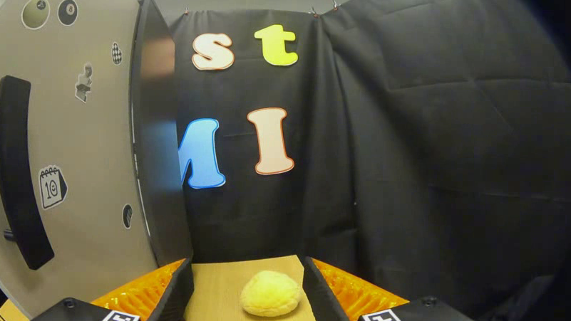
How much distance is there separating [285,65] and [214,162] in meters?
0.553

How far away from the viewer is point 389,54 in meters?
0.678

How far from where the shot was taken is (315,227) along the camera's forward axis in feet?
2.909

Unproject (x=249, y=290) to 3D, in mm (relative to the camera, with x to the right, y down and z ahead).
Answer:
(-71, 344, 448)

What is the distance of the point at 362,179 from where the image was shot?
0.802 meters

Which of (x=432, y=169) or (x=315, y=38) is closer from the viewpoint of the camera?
(x=432, y=169)

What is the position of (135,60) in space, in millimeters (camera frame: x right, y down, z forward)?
(-251, -206, 299)

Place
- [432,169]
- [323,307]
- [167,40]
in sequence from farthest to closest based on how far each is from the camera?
1. [432,169]
2. [167,40]
3. [323,307]

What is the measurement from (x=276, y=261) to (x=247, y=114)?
2.080 ft

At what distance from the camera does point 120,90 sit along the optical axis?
26.8 cm

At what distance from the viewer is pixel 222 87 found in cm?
83.8

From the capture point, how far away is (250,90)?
86.3cm

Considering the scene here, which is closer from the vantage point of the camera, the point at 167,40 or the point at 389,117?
the point at 167,40

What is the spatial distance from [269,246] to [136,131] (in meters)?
0.743

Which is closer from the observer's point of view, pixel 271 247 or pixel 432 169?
pixel 432 169

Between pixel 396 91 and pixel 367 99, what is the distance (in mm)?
128

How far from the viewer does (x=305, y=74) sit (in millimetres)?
910

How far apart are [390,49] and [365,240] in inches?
31.52

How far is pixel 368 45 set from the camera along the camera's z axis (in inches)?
29.38

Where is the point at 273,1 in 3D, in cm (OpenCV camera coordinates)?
(-1.6, -98.2, 94.9)

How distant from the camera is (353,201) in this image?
85.7 centimetres

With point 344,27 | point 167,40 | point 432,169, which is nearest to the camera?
point 167,40

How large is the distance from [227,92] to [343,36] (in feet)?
1.910
